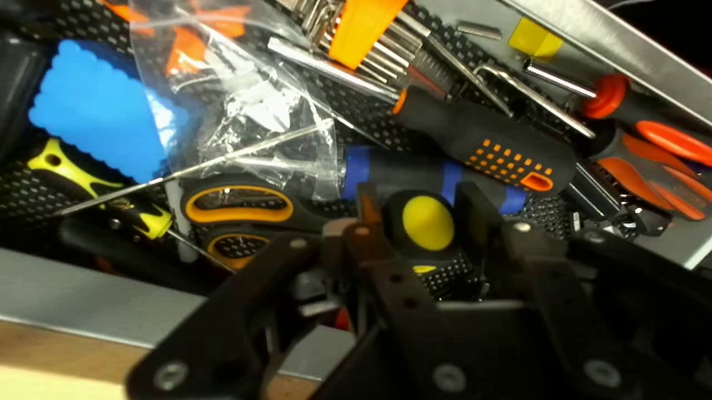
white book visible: no
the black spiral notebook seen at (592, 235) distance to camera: no black spiral notebook visible
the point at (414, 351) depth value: 72 millimeters
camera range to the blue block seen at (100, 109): 204 millimeters
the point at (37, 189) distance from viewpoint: 233 millimeters
